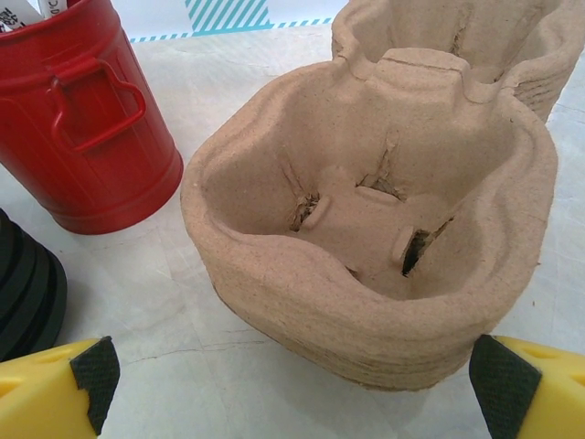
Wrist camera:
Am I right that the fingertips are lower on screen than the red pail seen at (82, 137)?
yes
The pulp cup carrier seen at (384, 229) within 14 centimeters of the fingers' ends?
yes
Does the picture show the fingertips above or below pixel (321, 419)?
above
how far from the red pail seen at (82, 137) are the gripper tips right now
about 0.145 meters
